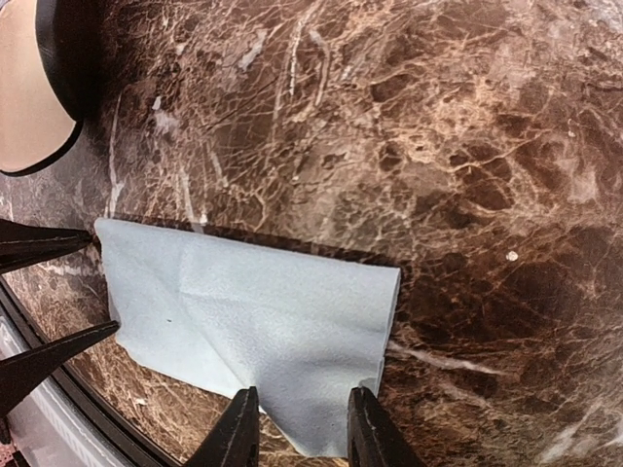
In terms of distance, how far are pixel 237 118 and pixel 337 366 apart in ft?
0.280

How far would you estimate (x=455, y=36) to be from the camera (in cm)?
7.4

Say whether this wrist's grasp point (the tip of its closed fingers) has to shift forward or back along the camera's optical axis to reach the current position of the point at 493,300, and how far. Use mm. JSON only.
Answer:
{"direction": "back", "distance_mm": 17}

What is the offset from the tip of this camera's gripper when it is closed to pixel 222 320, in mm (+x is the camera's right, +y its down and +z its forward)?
(-27, -23, 14)

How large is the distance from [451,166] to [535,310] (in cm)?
4.5

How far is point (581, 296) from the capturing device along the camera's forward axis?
66 mm

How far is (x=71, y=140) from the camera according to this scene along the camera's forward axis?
0.137m

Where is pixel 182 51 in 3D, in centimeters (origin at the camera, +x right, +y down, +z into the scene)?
(-4.8, -7.3, 11.4)

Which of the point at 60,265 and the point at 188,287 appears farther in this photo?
the point at 60,265

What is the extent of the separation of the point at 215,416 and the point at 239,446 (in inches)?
2.52

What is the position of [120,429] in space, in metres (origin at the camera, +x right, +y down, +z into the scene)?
(-0.118, 0.127, 0.169)

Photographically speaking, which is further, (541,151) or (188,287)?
(188,287)

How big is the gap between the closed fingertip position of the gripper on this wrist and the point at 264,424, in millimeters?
33

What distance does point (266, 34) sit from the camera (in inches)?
3.85

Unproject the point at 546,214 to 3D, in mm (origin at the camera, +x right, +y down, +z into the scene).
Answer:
(62, -5, 69)

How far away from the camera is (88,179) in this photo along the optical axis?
0.493 ft

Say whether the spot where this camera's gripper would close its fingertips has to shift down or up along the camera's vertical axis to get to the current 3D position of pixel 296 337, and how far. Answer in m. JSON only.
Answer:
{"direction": "up", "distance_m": 0.021}

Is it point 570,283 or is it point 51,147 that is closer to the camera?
point 570,283

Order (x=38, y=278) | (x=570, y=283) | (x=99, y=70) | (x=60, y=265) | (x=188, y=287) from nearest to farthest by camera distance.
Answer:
(x=570, y=283)
(x=188, y=287)
(x=99, y=70)
(x=60, y=265)
(x=38, y=278)

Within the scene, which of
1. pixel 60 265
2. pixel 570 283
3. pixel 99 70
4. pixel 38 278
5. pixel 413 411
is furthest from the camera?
pixel 38 278

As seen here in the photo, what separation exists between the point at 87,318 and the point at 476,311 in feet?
0.641

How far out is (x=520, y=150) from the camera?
0.071m

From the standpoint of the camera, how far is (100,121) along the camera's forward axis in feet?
0.466

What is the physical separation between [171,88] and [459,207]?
11.3cm

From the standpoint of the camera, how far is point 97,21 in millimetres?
142

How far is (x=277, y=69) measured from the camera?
0.097m

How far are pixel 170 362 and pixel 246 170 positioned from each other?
8.9cm
